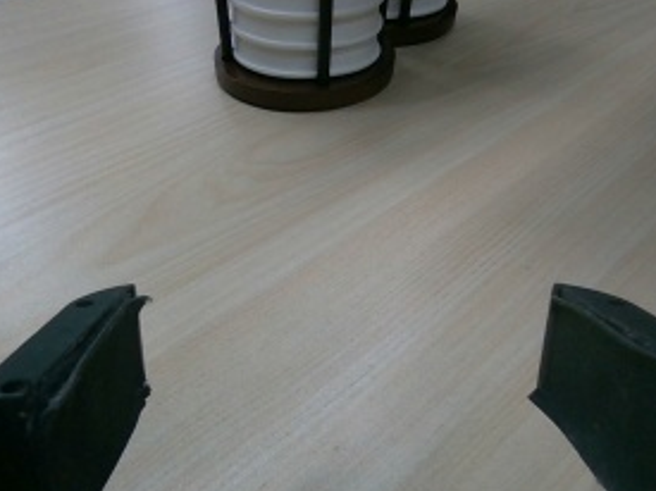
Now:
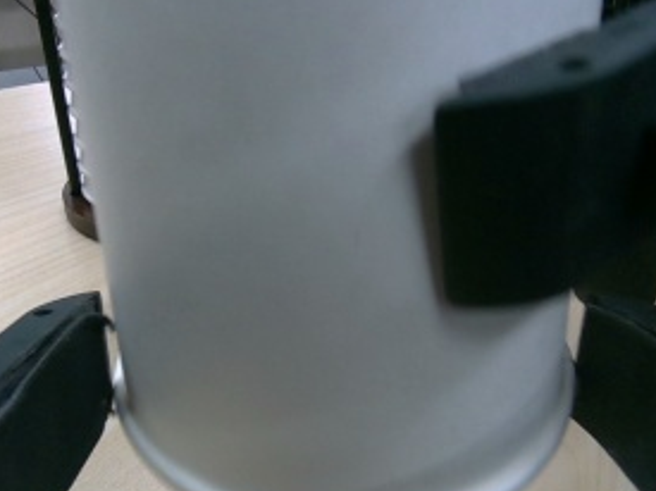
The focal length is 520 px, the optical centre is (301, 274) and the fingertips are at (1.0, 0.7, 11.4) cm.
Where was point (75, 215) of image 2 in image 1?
[227, 79]
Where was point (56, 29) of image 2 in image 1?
out of view
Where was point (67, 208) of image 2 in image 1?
[219, 73]
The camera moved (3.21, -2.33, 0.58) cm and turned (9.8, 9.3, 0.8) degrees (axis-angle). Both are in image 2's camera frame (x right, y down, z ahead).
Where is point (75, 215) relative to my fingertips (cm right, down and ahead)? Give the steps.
Same point in image 1: (227, 79)
Lens distortion: small
Corrected for the turn = (227, 79) rotated by (-9.8, -9.3, -0.8) degrees = (142, 172)
Shift in x = 142 - 75 = 67 px
Pixels from centre = 142 - 301 = -159 px
Depth = (focal length * move right - pixels from centre * move ahead) / shift = (520 * 3.21 - (-159) * 0.58) / 67 = (1669.2 - (-92.22)) / 67 = 1761.42 / 67 = 26.3 cm
Right of the camera = (x - centre x) * depth / focal length = (75 - 301) * 26.3 / 520 = -11.4 cm
Down from the camera = (y - centre y) * depth / focal length = (215 - 274) * 26.3 / 520 = -3.0 cm
Offset = (right, down, depth) - fingertips = (-11.4, -3.0, 26.3) - (1.0, 0.7, 11.4) = (-12.4, -3.7, 14.9) cm
Between the fingers? no
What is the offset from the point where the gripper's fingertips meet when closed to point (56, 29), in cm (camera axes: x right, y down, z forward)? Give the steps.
Same point in image 1: out of view, so can't triangulate
Depth ~ 22.8 cm
Right of the camera ~ -10.9 cm
Down from the camera ~ -10.9 cm
Offset = (right, down, depth) - fingertips = (-10.9, -10.9, 22.8) - (1.0, 0.7, 11.4) = (-11.9, -11.6, 11.4) cm
Between the fingers? no
